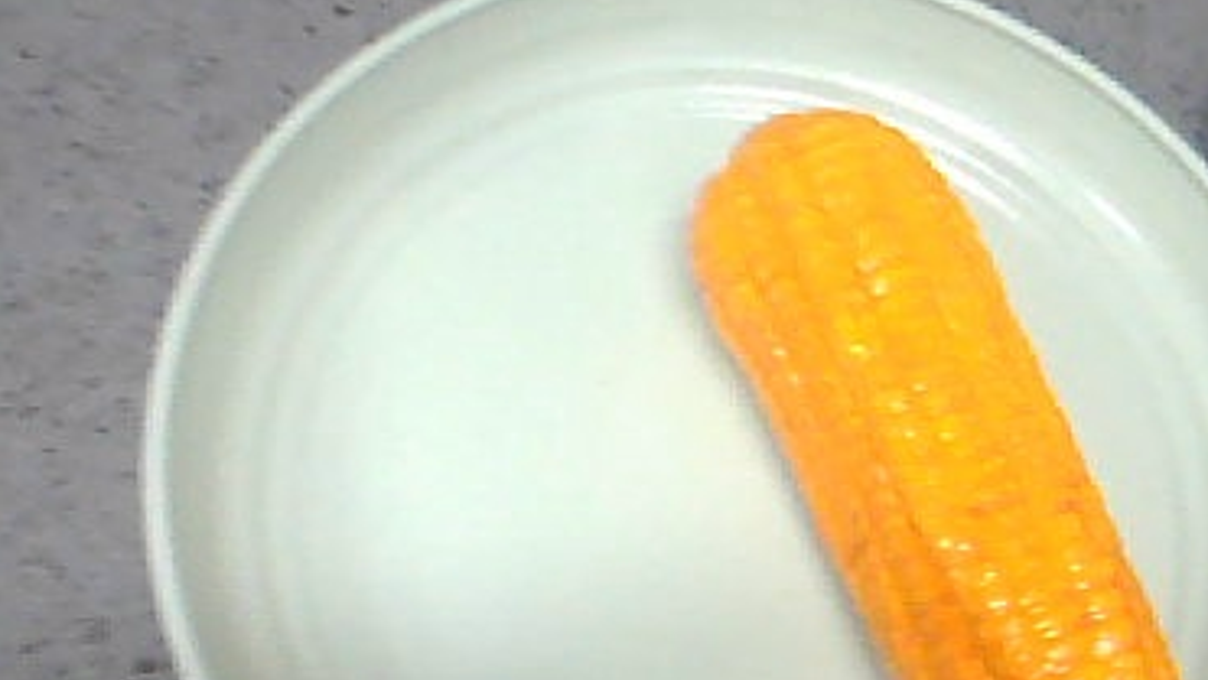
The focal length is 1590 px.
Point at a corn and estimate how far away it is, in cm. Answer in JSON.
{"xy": [936, 470], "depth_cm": 25.0}
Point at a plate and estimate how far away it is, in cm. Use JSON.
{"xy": [437, 597], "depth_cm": 26.4}
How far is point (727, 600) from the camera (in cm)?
27.3
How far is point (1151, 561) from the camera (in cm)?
28.7
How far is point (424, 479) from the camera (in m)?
0.273
